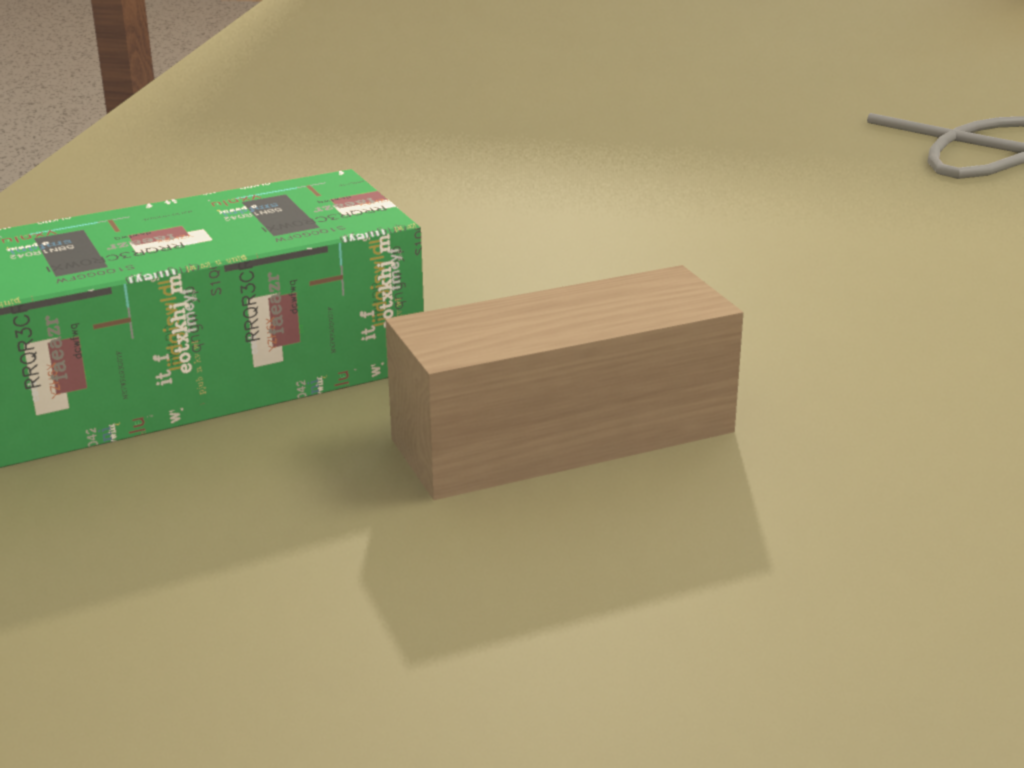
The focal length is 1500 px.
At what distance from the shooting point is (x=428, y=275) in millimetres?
454

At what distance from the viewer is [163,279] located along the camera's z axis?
13.93 inches

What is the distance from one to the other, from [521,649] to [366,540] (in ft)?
0.167

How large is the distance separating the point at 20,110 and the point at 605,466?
8.600ft

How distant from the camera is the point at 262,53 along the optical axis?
2.192 ft

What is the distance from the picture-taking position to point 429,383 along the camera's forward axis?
0.328m

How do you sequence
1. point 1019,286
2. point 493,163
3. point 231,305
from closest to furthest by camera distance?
point 231,305 < point 1019,286 < point 493,163

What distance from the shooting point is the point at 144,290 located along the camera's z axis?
1.158ft

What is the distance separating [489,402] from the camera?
1.105 ft

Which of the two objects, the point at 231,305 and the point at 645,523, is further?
the point at 231,305

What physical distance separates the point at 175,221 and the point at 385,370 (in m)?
0.066

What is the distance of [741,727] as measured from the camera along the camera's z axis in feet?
0.900

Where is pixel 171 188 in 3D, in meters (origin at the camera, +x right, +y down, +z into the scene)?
(-0.118, -0.068, 0.520)

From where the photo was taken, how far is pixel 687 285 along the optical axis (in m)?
0.367

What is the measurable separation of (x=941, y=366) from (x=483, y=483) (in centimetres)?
13.5

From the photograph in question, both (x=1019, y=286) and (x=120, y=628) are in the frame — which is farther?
(x=1019, y=286)

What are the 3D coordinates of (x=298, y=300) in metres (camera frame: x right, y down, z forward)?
(-0.053, -0.021, 0.373)

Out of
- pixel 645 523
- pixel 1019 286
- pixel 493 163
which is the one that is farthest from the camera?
pixel 493 163

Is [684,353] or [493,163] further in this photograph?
[493,163]

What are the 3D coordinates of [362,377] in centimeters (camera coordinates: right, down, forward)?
(-3.9, -0.2, 39.1)

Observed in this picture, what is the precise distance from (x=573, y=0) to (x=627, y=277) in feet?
1.350

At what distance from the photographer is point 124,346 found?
0.357 metres

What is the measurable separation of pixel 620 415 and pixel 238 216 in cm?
11.3
